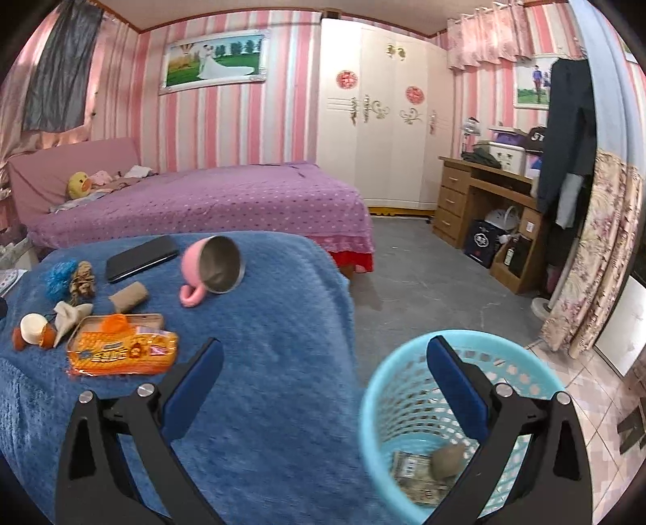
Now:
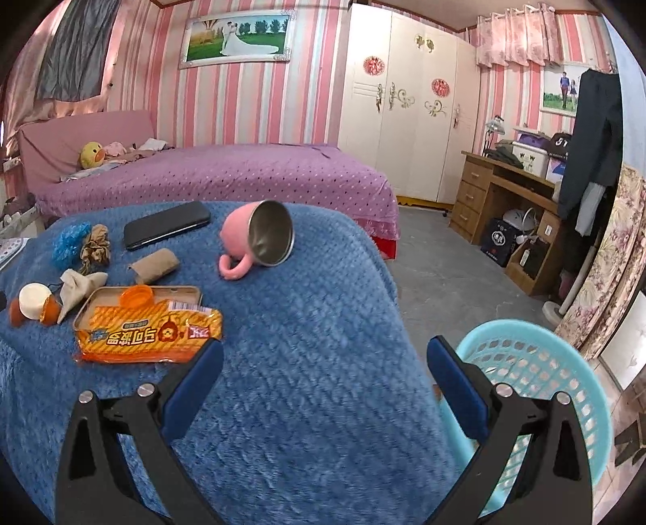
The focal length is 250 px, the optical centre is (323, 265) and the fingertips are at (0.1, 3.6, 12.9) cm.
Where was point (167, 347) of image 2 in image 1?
[135, 363]
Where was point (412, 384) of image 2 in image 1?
[329, 395]
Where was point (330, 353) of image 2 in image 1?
[258, 366]
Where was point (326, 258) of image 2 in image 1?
[272, 282]
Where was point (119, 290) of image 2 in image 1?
[101, 318]
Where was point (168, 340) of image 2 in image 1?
[135, 357]
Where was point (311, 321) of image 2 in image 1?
[248, 340]
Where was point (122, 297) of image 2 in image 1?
[104, 324]
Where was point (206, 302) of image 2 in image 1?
[167, 326]
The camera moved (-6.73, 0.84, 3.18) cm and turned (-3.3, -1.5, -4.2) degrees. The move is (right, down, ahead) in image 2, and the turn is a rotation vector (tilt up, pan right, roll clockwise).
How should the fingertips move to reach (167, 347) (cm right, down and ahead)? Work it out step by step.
Match in image 1: (135, 363)
Lens distortion: too large to triangulate
Depth by eye ~ 15.8 cm
Right of the camera ~ -12.1 cm
Down from the camera ~ 6.4 cm
From the fingertips = (right, down, depth) - fingertips = (-12.1, 6.4, 15.8) - (0.1, 3.6, 12.9) = (-12.2, 2.8, 2.9) cm
Would the fingertips close on that exact spot? no
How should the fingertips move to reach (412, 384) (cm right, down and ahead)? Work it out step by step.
Match in image 1: (329, 395)
Lens distortion: too large to triangulate
Depth by eye ~ 17.0 cm
Right of the camera ~ 6.9 cm
Down from the camera ~ 9.3 cm
From the fingertips = (right, down, depth) - fingertips = (6.9, 9.3, 17.0) - (0.1, 3.6, 12.9) = (6.8, 5.7, 4.1) cm
Would the fingertips close on that exact spot? no
